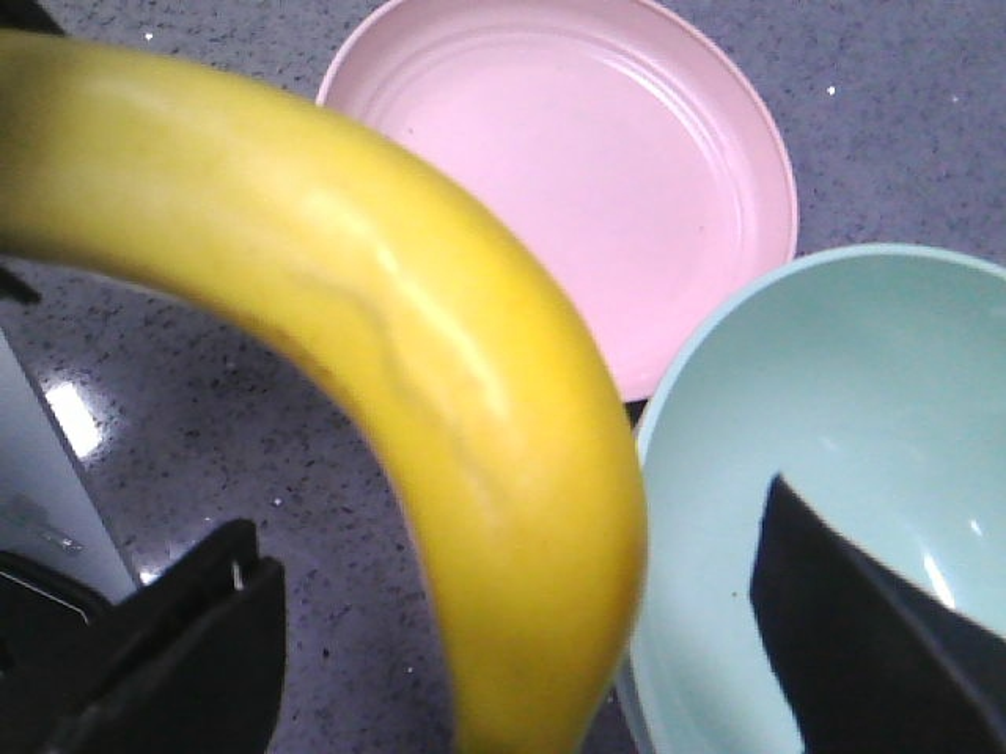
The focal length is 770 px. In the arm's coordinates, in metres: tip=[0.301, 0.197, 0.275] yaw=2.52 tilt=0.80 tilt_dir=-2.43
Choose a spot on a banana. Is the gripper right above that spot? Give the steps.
Banana: at (395, 344)
Where the gripper would land: (517, 571)
Offset right in the picture ≈ -0.021 m
Offset up in the picture ≈ 0.026 m
Picture right, in the arm's axes = (cos(yaw), sin(yaw)) = (cos(2.52), sin(2.52)) = (-0.813, 0.582)
Picture up, in the arm's axes = (-sin(yaw), cos(yaw)) = (-0.582, -0.813)
Move = offset right * picture right + offset up * picture up = -0.021 * (-0.813, 0.582) + 0.026 * (-0.582, -0.813) = (0.002, -0.033) m
Target = tip + move = (0.301, 0.197) + (0.002, -0.033) = (0.303, 0.164) m
Length of the move = sqrt(0.002^2 + (-0.033)^2) = 0.033 m
Lined up (within 0.02 m)? 0.033 >= 0.02, so no
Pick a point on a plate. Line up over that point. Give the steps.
Plate: at (596, 175)
Where the gripper would land: (517, 571)
Offset right in the picture ≈ 0.074 m
Offset up in the picture ≈ 0.190 m
Picture right, in the arm's axes = (cos(yaw), sin(yaw)) = (cos(2.52), sin(2.52)) = (-0.813, 0.582)
Picture up, in the arm's axes = (-sin(yaw), cos(yaw)) = (-0.582, -0.813)
Move = offset right * picture right + offset up * picture up = 0.074 * (-0.813, 0.582) + 0.190 * (-0.582, -0.813) = (-0.171, -0.111) m
Target = tip + move = (0.301, 0.197) + (-0.171, -0.111) = (0.130, 0.086) m
Length of the move = sqrt((-0.171)^2 + (-0.111)^2) = 0.204 m
Lined up before the move (within 0.02 m)? 0.204 >= 0.02, so no
